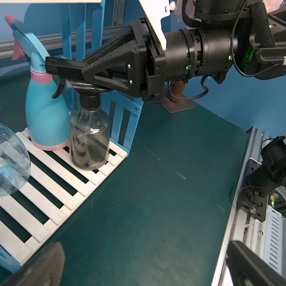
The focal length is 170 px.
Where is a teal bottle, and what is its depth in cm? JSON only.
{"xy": [46, 114], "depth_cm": 29.9}
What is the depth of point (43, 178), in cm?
31.9
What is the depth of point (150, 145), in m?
0.46
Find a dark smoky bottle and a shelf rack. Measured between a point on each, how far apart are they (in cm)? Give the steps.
Dark smoky bottle: at (89, 140), depth: about 30.0 cm
Shelf rack: at (52, 185), depth: about 31.5 cm
Offset in the image plane: about 10.5 cm
Depth offset = 31.5 - 30.0 = 1.5 cm
Total distance = sqrt(offset in the image plane^2 + depth offset^2) = sqrt(10.5^2 + 1.5^2) = 10.6 cm
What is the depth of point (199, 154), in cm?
49.1
